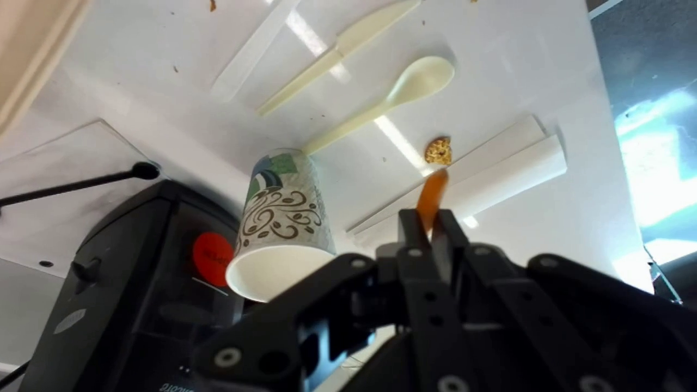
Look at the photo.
How much larger is the depth of point (210,184) than that of the small orange stick seen at (433,193)? (in inches) Number only. 8.2
I want to know how far the pale cream spoon seen at (422,81) is from the camera. (in inches) Number only. 12.4
Less than 5 inches between the lens and point (395,367)? (Y/N) Y
Tell me the distance between the camera and the paper cup seen at (286,210). (in inches) Number only. 11.8
At what distance from the camera does point (379,24) appear? (in inches) Number only. 11.0
